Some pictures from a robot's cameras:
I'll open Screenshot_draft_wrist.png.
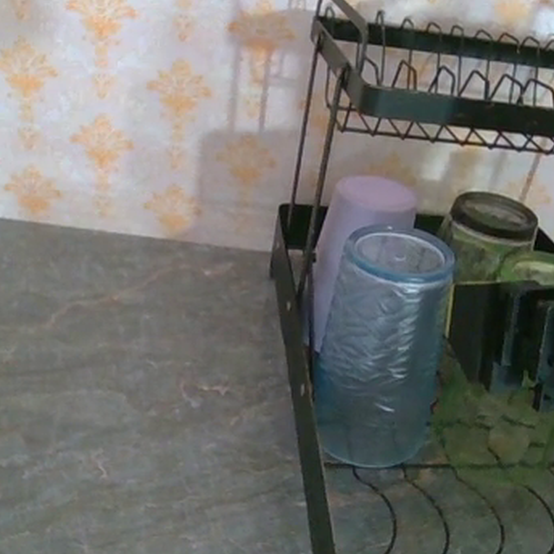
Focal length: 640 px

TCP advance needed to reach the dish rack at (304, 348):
30.4 centimetres
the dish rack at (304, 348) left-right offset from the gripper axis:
Right by 0.2 centimetres
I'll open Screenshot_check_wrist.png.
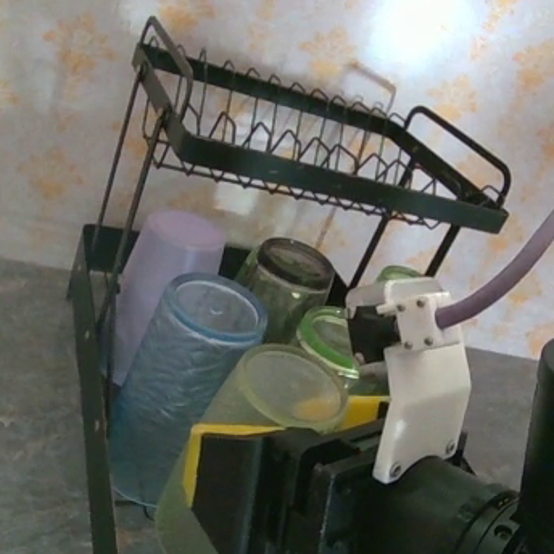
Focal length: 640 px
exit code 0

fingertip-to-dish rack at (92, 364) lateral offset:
Left by 15.2 centimetres
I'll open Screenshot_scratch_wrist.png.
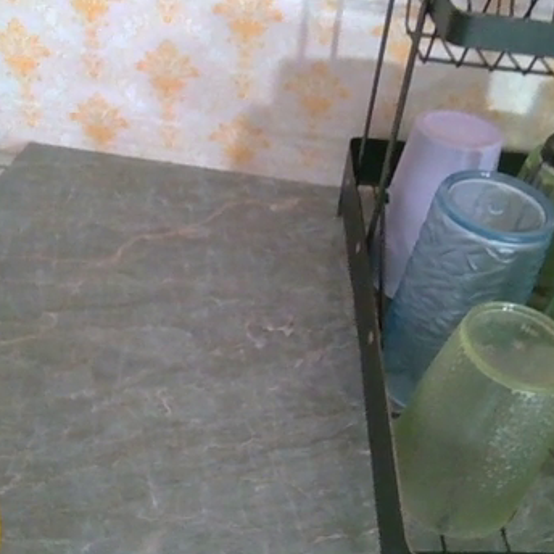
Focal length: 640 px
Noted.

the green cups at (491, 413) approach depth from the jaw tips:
16.5 centimetres
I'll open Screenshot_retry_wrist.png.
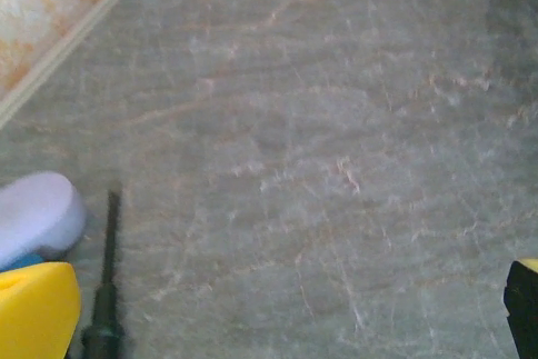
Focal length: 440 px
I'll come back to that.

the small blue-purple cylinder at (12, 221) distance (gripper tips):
16.1 centimetres
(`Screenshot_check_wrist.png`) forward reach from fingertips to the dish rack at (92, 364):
31.3 centimetres
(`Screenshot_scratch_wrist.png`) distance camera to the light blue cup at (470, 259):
33.2 centimetres
